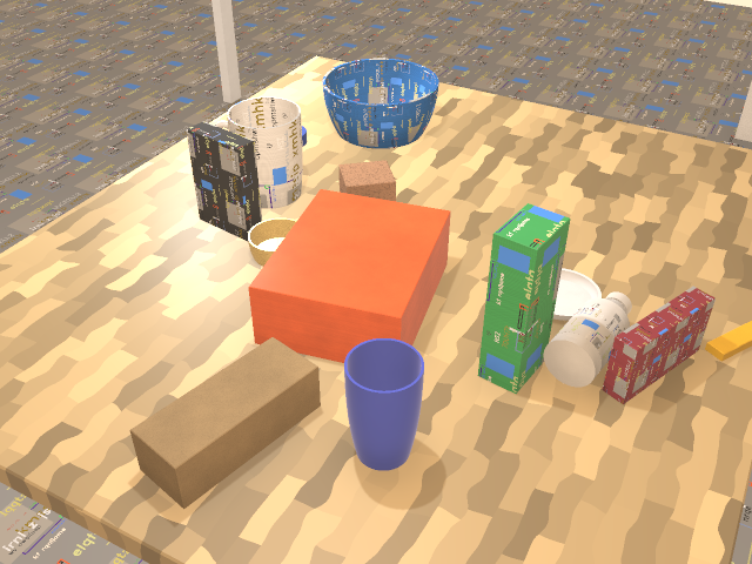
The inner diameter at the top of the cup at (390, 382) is 7 centimetres.
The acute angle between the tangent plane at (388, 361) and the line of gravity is 1°.
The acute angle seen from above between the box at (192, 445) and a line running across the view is 48°.
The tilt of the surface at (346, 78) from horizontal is 83°.
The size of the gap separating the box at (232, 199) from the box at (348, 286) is 8 centimetres.
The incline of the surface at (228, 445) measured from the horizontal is 90°.
